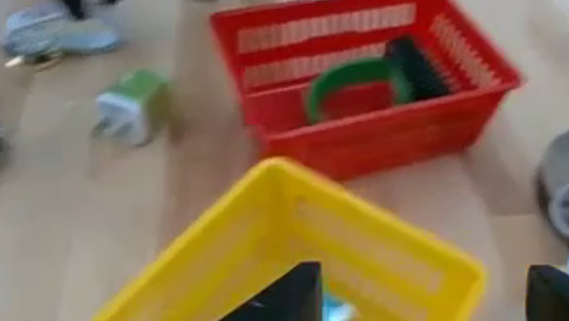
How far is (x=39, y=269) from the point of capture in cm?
29.5

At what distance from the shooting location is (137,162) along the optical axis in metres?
0.345

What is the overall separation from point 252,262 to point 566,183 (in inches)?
6.88

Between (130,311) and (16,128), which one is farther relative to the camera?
(16,128)

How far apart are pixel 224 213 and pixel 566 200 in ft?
0.588

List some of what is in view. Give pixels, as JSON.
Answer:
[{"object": "green ring", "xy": [358, 90]}]

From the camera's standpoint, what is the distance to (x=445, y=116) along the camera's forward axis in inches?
12.00

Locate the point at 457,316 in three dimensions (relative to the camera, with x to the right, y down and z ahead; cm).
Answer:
(6.5, 5.9, 20.5)

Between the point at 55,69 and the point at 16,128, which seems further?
the point at 55,69

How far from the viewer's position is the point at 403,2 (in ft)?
1.216

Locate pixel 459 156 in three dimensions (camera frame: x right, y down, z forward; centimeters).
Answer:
(10.8, -0.2, 34.1)

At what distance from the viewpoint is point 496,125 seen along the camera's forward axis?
0.360 meters

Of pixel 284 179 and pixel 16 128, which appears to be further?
pixel 16 128

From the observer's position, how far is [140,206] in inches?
12.68

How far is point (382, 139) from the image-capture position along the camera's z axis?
1.005 feet

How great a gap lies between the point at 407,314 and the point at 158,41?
27.4 centimetres

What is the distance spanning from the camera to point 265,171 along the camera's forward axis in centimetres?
26.0

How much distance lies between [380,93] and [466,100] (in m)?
0.081
